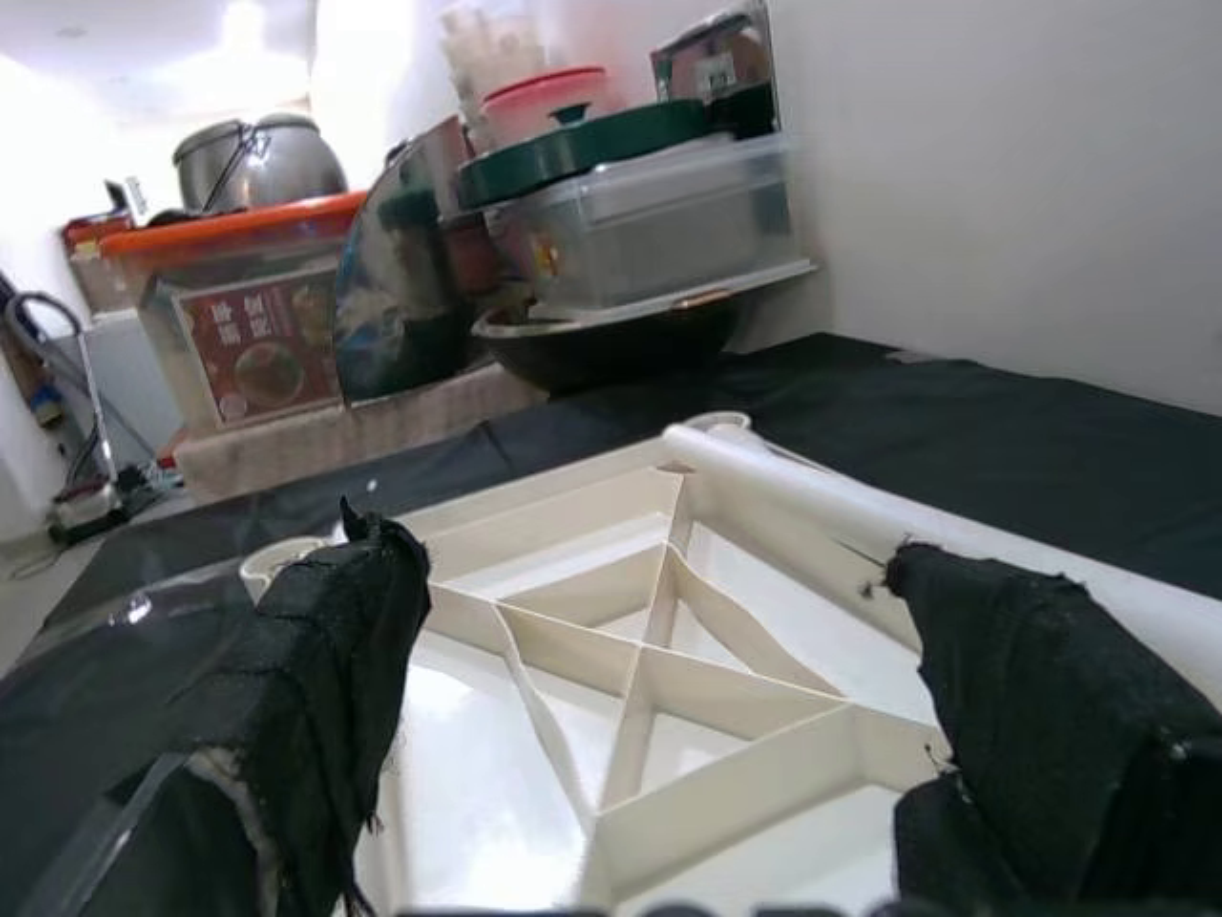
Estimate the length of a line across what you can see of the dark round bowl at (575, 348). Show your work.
True size ≈ 27.7 cm
Edges: (492, 353), (727, 341)
Size in the image = √((727 − 492)² + (353 − 341)²) = 235 px
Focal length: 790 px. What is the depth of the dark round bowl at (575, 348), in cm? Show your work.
Distance from the camera = focal length × true size / size in the image = 790 × 27.7 / 235 = 93.1 cm
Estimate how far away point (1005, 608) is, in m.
0.083
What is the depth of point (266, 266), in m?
1.052
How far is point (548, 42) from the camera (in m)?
1.383
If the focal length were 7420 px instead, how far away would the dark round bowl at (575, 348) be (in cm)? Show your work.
Distance from the camera = focal length × true size / size in the image = 7420 × 27.7 / 235 = 874.6 cm
